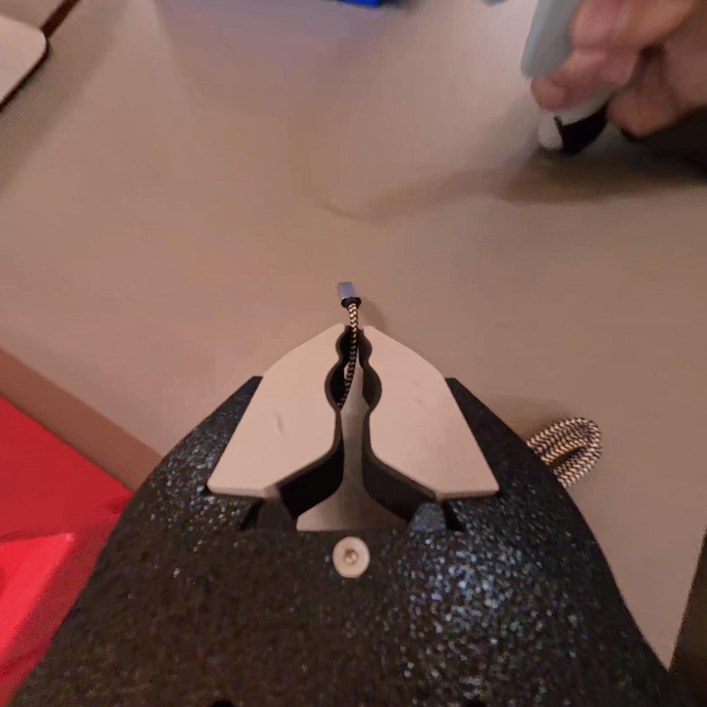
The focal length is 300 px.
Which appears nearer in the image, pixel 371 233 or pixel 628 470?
pixel 628 470

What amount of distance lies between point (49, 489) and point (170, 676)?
6.00 inches

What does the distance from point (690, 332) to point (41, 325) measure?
39.9cm

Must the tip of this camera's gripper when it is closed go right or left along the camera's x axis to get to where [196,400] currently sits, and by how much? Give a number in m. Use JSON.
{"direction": "left", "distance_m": 0.096}

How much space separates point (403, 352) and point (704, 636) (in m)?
0.182

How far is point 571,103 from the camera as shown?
0.151m

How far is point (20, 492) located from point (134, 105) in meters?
0.292

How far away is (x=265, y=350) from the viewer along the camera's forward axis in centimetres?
18.4

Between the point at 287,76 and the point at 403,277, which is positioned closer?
the point at 403,277

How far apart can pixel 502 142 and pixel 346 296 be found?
0.153 meters

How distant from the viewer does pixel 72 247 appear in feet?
0.718

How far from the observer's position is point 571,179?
0.185m

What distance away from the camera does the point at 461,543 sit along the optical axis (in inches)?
2.00

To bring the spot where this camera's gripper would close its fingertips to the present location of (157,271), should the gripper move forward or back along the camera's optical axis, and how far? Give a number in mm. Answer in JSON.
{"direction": "forward", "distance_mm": 63}

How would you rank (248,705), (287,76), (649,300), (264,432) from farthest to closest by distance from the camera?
1. (287,76)
2. (649,300)
3. (264,432)
4. (248,705)

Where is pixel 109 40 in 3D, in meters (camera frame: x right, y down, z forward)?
(-0.219, -0.282, 0.267)

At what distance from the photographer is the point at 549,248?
0.176 m

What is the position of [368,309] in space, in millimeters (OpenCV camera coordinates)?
(9, -27, 182)

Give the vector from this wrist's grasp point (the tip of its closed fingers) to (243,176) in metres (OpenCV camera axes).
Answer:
(-0.079, -0.118, 0.072)

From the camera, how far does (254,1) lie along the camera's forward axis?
10.09 inches

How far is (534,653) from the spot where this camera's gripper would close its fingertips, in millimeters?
118

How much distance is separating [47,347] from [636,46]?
33.9cm

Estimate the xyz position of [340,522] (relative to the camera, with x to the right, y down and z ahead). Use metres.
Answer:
(-0.007, 0.089, 0.157)

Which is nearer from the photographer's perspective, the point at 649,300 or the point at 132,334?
the point at 649,300

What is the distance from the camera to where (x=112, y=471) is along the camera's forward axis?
0.581 ft

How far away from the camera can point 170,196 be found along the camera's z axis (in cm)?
21.9

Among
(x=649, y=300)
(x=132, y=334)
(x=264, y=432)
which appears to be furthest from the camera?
(x=132, y=334)
